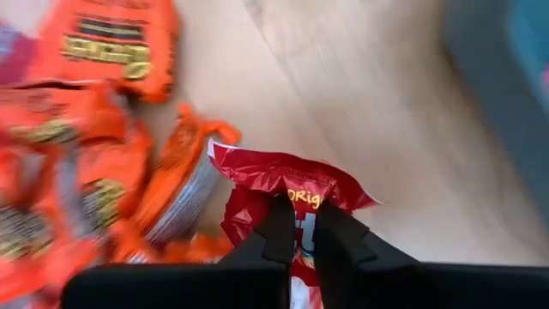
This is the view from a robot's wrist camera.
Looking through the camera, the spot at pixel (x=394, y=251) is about 6.4cm away.
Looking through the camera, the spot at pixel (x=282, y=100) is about 13.9cm away.
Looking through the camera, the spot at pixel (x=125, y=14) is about 12.6cm away.
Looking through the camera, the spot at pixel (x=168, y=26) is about 12.7cm away.
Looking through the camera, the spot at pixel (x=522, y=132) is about 9.4cm away.
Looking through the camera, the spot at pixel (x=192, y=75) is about 14.1cm away.
